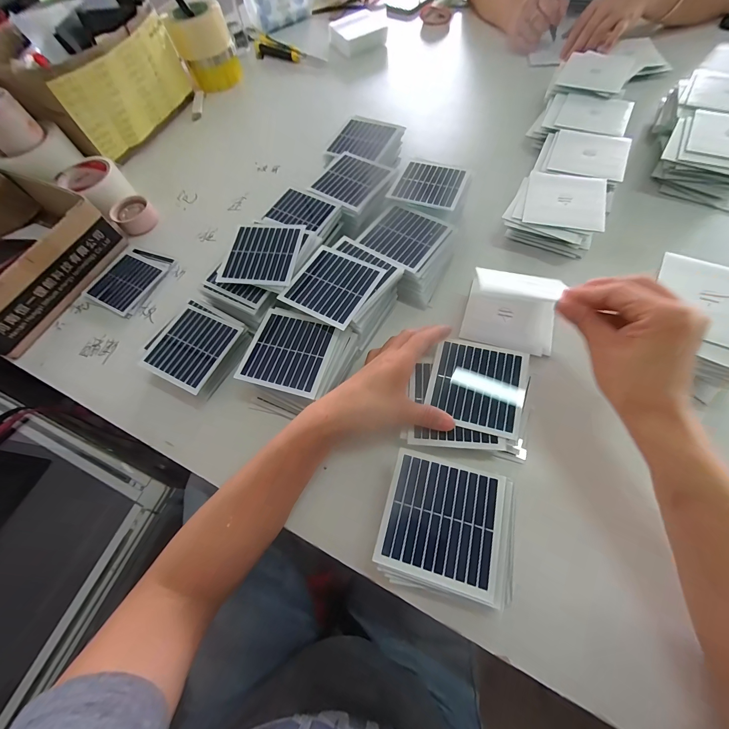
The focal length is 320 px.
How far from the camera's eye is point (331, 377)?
0.33m

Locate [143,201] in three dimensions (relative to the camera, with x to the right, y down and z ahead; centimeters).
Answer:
(-35.4, -26.1, 51.4)

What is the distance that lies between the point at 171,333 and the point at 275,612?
1.195 feet

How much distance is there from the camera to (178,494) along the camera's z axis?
0.40 m

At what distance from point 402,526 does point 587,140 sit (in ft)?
1.79

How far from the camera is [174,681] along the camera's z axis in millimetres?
217

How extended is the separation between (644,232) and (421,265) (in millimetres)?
329

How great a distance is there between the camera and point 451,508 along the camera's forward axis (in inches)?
10.12

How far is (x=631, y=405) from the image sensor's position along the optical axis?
0.23 m

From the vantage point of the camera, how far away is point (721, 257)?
1.308 ft

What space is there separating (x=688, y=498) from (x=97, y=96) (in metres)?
0.89

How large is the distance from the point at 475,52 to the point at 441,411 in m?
0.90

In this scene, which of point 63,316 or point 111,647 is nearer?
point 111,647

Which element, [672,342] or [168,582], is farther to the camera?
[168,582]

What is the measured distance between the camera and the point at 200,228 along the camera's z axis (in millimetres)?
503

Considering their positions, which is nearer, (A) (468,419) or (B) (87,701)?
(B) (87,701)

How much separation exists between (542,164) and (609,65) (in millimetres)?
243

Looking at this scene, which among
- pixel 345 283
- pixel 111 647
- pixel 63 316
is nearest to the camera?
pixel 111 647

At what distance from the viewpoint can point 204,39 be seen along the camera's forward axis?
0.66 metres

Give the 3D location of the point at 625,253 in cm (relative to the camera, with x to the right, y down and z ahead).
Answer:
(33.8, -14.4, 41.5)

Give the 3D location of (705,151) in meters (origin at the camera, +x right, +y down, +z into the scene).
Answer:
(0.426, -0.266, 0.400)

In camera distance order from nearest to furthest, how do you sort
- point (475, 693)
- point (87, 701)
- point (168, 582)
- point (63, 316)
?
point (87, 701) < point (168, 582) < point (475, 693) < point (63, 316)

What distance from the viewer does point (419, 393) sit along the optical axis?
0.32 m
